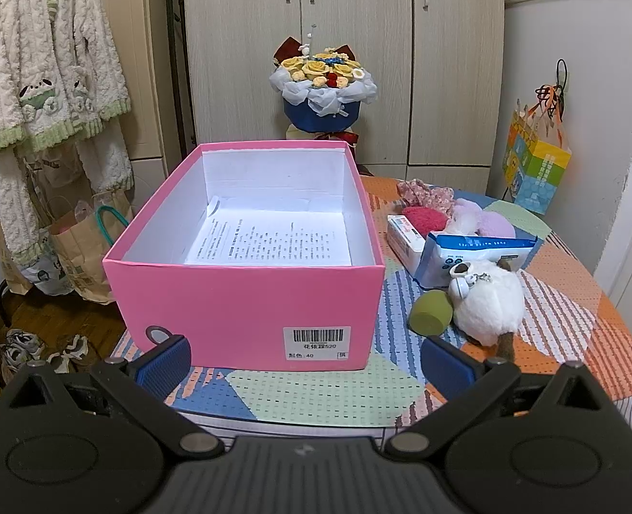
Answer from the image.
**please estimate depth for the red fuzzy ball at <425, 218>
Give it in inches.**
17 inches

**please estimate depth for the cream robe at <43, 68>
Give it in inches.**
25 inches

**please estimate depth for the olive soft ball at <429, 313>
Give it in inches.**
12 inches

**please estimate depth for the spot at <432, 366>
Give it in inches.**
5 inches

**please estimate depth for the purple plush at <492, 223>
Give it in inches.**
17 inches

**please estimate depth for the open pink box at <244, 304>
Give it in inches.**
10 inches

